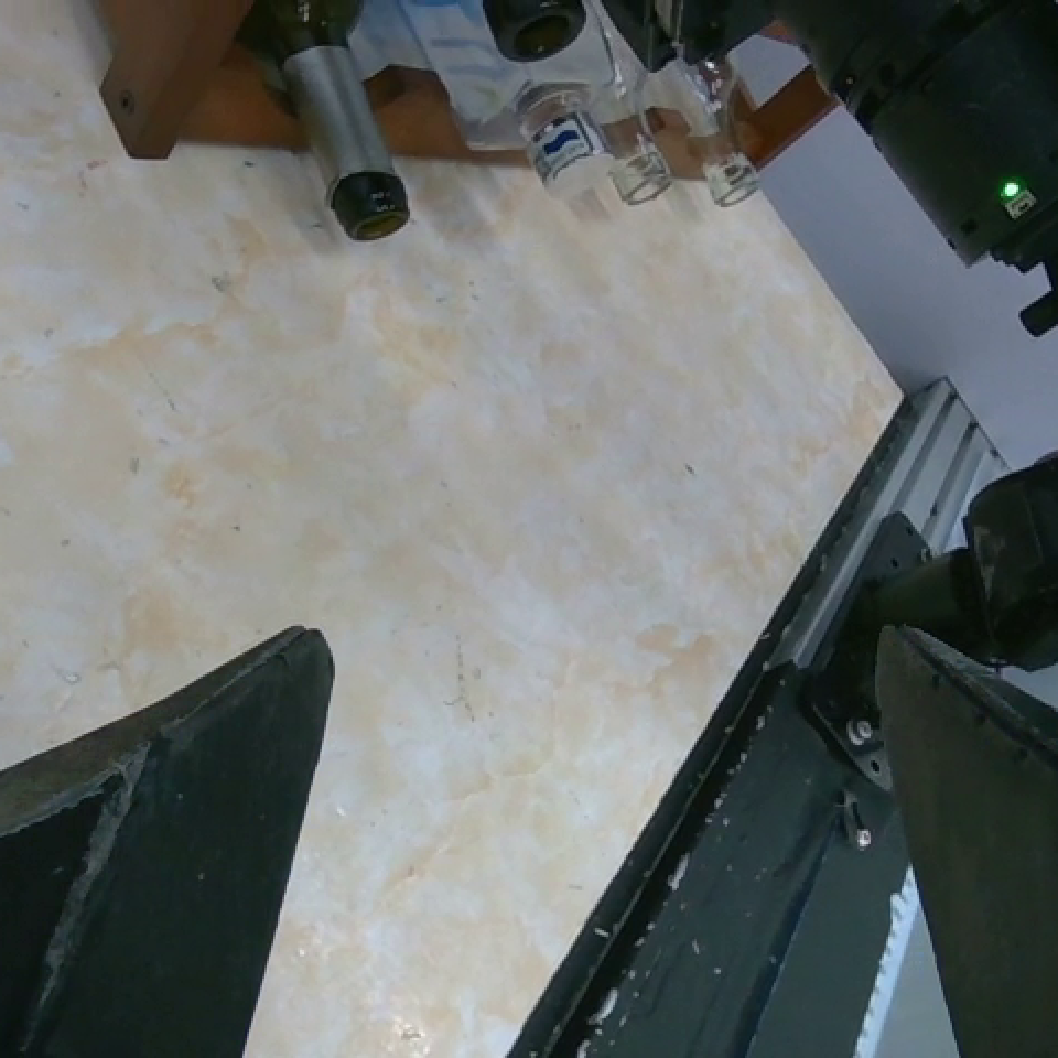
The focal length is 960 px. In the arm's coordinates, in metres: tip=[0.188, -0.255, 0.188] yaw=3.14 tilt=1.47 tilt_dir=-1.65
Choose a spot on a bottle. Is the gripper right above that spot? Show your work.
Bottle: pixel (340, 115)
Spot straight below the gripper: (213, 871)
Offset right in the picture ~ -0.029 m, ignoring height (the point only appears right of the landing spot because of the viewpoint)
Offset up in the picture ~ 0.266 m
Picture right, in the arm's axes = (cos(yaw), sin(yaw)) = (cos(3.14), sin(3.14)) = (-1.000, 0.002)
Picture up, in the arm's axes = (-sin(yaw), cos(yaw)) = (-0.002, -1.000)
Move = offset right * picture right + offset up * picture up = -0.029 * (-1.000, 0.002) + 0.266 * (-0.002, -1.000) = (0.028, -0.266) m
New position = tip + move = (0.188, -0.255) + (0.028, -0.266) = (0.216, -0.521) m
Length of the move = sqrt(0.028**2 + (-0.266)**2) = 0.267 m
Lined up (within 0.02 m)? 0.267 >= 0.02, so no
